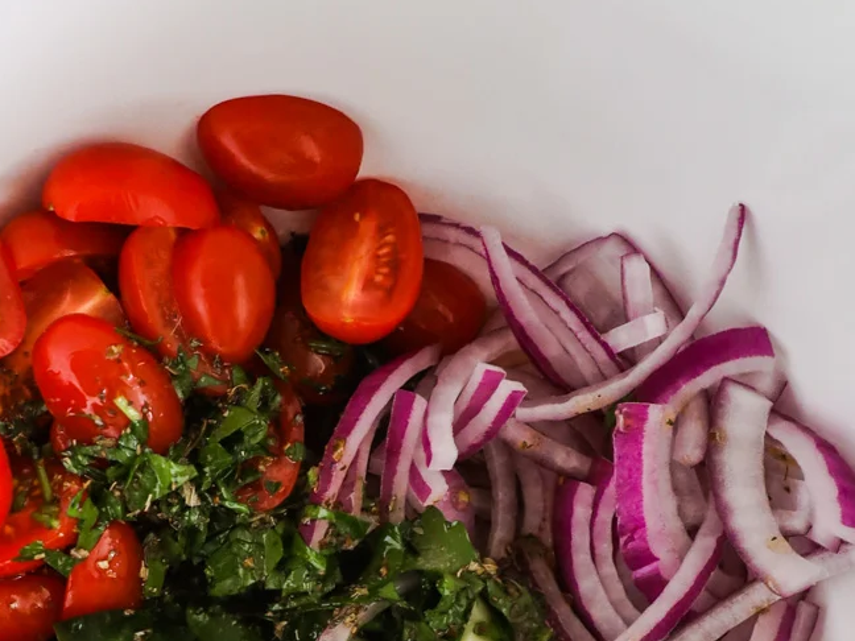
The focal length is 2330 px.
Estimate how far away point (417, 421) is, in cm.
39.3
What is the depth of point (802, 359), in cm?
37.9
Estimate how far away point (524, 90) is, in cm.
38.1
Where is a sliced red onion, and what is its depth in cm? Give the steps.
Position in the image: (668, 342)
Edges: (574, 418), (746, 214)
Size in pixels = √((746 - 574)² + (418 - 214)²) = 267 px
True size ≈ 4.5 cm
Distance = focal length × true size / size in pixels = 2330 × 4.5 / 267 = 39.3 cm
